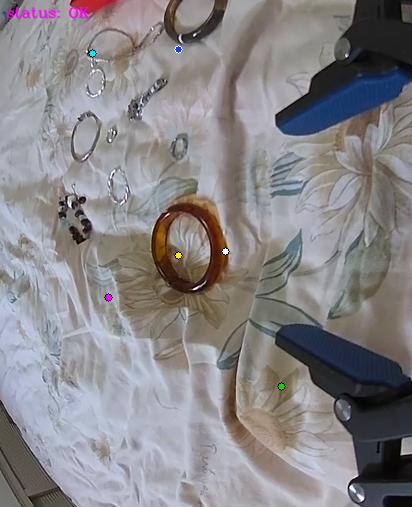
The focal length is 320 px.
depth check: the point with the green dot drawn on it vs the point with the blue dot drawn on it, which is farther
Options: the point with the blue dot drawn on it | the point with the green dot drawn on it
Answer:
the point with the blue dot drawn on it
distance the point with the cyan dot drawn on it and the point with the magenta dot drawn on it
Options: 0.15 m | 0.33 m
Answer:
0.33 m
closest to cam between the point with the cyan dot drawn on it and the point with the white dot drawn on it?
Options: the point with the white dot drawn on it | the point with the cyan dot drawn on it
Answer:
the point with the white dot drawn on it
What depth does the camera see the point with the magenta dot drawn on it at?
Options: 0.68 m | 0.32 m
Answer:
0.32 m
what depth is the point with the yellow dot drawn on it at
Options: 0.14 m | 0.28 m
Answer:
0.28 m
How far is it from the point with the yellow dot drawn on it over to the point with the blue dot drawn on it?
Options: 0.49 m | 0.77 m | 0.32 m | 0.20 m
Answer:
0.20 m
